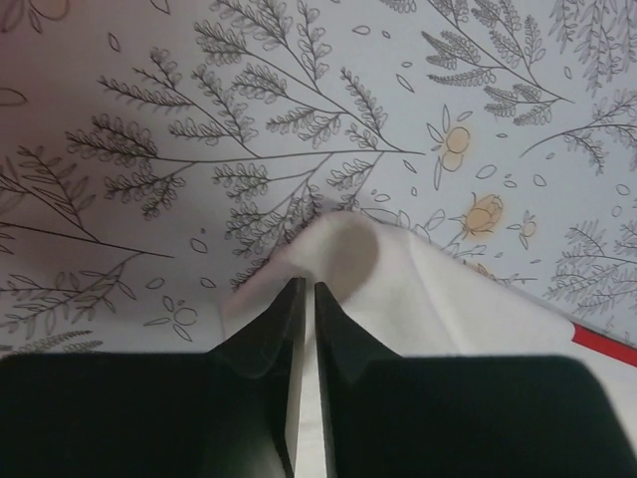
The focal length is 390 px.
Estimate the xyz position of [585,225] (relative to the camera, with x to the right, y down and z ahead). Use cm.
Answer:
(13.8, -0.8, 19.3)

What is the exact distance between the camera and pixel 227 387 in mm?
43

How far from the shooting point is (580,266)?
203 millimetres

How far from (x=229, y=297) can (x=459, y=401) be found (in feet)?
0.412

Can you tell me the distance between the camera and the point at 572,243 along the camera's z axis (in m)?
0.195

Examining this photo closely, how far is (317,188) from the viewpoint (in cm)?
14.3

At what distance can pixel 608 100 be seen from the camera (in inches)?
6.59

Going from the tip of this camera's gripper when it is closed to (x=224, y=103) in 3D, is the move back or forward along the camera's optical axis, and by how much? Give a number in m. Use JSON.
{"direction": "back", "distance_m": 0.026}

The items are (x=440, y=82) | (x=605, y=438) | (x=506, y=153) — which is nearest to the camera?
(x=605, y=438)

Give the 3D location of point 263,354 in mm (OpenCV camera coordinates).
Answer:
(-10, 23, 80)

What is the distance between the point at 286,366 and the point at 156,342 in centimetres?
7.1

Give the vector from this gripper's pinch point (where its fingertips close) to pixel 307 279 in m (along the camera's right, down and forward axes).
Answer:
(0.000, -0.004, 0.003)

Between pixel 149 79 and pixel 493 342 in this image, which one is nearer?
pixel 149 79

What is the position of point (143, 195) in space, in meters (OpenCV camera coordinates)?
(-0.054, -0.015, 0.126)

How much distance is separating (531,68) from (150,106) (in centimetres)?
14.1

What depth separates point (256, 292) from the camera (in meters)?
0.150

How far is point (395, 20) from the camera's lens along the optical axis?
12.9 centimetres

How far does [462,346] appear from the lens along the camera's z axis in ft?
0.619

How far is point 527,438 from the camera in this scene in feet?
0.098

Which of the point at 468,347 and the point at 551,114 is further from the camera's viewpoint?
the point at 468,347

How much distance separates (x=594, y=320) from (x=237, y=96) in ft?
0.762

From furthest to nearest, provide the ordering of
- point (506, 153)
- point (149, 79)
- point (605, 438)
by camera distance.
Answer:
1. point (506, 153)
2. point (149, 79)
3. point (605, 438)

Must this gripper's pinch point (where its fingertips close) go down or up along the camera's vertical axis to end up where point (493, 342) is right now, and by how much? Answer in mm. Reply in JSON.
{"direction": "down", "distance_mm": 32}

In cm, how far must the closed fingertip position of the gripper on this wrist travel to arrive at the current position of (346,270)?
1.8

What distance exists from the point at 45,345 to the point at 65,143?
0.071 meters

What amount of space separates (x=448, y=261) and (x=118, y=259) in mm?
132

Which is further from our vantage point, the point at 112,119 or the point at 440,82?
the point at 440,82
